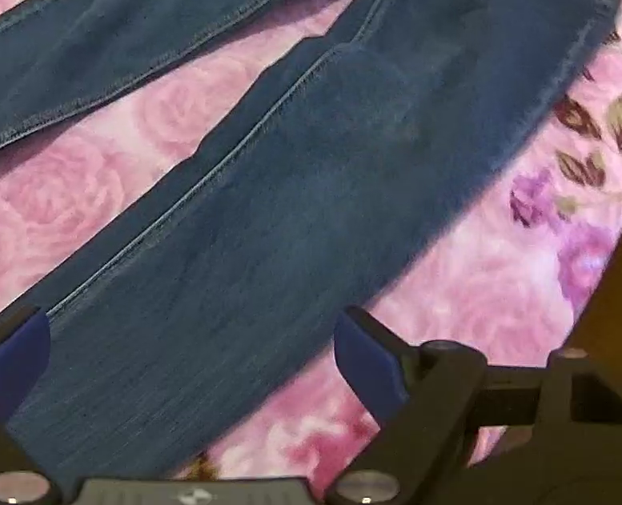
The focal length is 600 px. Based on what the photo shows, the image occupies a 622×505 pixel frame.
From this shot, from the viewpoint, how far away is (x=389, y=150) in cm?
43.7

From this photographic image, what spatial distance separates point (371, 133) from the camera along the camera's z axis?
0.441m

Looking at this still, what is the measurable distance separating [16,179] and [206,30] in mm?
208

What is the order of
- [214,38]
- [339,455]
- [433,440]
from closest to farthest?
[433,440], [339,455], [214,38]

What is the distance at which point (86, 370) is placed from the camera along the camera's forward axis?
34.7 cm

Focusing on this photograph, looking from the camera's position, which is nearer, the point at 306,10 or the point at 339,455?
the point at 339,455

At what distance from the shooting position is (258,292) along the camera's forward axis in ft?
1.265

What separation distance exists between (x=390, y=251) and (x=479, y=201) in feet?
0.303

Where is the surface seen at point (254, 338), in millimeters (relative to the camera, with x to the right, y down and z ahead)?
(-35, 55, 373)

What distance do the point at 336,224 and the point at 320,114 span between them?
3.56 inches

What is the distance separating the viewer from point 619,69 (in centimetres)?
54.0

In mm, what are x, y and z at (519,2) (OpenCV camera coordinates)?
(222, -244, 539)

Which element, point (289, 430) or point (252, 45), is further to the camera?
point (252, 45)

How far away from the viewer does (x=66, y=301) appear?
1.181 ft

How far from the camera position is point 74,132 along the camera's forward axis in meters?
0.431

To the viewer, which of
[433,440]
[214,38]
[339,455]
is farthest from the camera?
[214,38]

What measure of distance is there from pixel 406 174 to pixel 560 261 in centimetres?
14.2

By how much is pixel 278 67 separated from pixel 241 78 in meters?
0.037

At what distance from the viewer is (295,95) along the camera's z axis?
1.461ft

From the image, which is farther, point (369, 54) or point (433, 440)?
point (369, 54)

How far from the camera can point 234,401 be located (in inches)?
13.96

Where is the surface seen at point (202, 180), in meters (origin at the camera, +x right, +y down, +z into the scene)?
(-0.075, -0.050, 0.405)

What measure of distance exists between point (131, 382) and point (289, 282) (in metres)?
0.121
